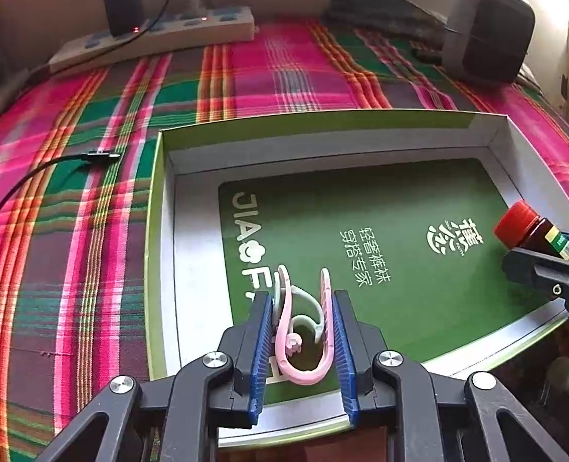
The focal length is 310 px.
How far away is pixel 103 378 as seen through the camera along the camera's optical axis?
11.0cm

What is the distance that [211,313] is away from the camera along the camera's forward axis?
130 millimetres

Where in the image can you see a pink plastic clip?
(305, 331)

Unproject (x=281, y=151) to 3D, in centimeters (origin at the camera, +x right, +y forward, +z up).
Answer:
(-0.2, 17.4, 4.6)

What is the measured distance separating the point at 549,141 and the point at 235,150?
0.338 meters

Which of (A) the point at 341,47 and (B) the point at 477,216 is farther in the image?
(A) the point at 341,47

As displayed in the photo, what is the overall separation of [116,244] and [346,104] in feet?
0.640

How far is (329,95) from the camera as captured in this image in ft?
0.769

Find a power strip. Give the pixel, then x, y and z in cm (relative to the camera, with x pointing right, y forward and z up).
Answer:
(159, 36), at (-14.1, 27.1, 21.2)

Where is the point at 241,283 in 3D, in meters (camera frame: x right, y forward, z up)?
(-0.020, 0.139, -0.024)

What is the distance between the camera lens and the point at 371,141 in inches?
7.09

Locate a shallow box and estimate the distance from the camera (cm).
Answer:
[179,241], 15.0 cm

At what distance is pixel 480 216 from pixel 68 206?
10.25 inches

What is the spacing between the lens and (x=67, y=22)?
11.40 inches

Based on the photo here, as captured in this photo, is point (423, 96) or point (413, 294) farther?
point (423, 96)

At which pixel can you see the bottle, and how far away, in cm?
(530, 228), 12.7 cm

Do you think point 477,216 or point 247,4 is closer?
point 477,216

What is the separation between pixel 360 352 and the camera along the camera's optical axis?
8.0cm

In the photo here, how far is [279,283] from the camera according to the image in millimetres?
125

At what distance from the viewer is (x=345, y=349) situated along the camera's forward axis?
0.272ft

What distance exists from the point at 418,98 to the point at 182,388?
0.284 m
